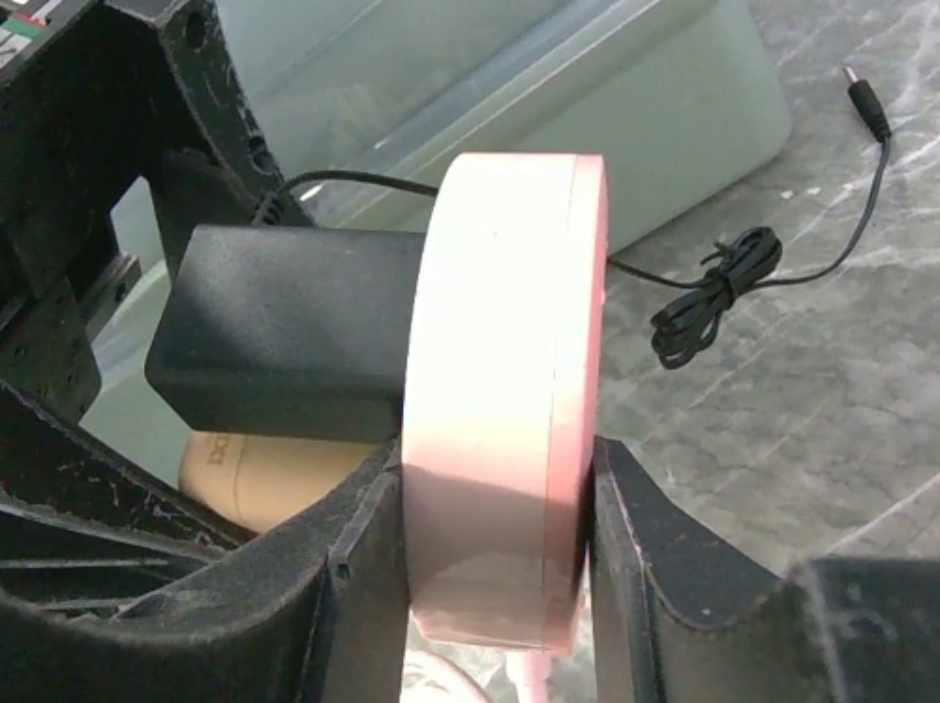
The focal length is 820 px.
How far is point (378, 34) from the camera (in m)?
0.265
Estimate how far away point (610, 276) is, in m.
0.355
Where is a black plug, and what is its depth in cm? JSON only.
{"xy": [862, 92], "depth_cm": 31.5}
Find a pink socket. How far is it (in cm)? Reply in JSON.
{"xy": [501, 364], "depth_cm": 12.2}
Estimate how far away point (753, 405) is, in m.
0.289
